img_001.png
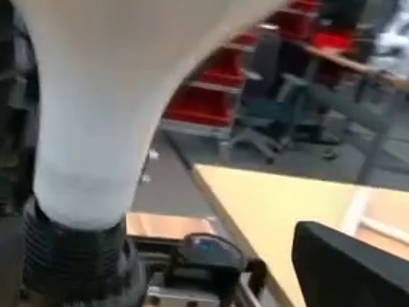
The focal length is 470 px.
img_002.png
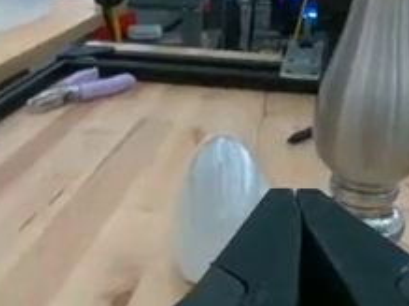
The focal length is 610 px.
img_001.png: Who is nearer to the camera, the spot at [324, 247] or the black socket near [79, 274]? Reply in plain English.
That would be the spot at [324, 247].
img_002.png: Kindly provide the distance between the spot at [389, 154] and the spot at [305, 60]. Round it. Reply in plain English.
The distance is about 0.5 metres.
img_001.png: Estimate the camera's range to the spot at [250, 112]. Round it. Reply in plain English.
The depth is 3.8 metres.
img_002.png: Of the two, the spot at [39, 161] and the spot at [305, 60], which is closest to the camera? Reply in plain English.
That's the spot at [39, 161].
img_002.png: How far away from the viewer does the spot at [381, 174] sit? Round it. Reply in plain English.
Estimated at 0.3 metres.
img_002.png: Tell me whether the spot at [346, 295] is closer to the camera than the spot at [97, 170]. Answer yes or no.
Yes.
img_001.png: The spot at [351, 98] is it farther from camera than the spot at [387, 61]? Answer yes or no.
Yes.
